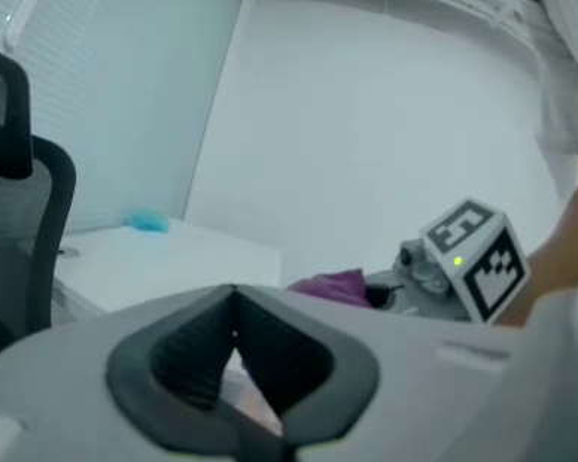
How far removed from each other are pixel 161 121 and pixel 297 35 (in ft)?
4.17

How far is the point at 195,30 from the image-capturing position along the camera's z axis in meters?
0.71

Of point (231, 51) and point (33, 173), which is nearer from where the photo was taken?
point (33, 173)

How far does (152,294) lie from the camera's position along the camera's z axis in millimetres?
422

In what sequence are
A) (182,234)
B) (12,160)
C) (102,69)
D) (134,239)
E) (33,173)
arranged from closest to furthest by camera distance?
1. (12,160)
2. (33,173)
3. (102,69)
4. (134,239)
5. (182,234)

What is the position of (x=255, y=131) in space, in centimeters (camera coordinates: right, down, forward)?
(-18.5, -60.5, 128.5)

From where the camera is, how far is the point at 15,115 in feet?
0.39

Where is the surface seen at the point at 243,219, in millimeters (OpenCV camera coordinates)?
(-264, -62, 1321)

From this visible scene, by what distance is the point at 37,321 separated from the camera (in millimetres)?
230

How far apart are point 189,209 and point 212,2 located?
47.41 inches

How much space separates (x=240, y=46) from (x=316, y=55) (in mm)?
545

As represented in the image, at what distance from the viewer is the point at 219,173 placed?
127.6 cm

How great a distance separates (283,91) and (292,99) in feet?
0.26

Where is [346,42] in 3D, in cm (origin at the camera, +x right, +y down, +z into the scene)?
(51.4, -131.3, 132.5)

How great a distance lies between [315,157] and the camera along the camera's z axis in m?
1.35

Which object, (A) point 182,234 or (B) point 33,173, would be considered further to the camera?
(A) point 182,234

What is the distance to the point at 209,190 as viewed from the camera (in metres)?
1.28

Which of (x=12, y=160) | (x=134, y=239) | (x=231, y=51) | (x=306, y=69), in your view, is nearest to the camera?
(x=12, y=160)

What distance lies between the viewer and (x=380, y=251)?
4.706 ft

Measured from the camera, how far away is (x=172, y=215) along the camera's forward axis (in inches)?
43.49

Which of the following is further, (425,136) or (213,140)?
(425,136)

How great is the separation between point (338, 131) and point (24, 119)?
146.8 centimetres

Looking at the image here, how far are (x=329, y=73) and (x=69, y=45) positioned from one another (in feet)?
4.90
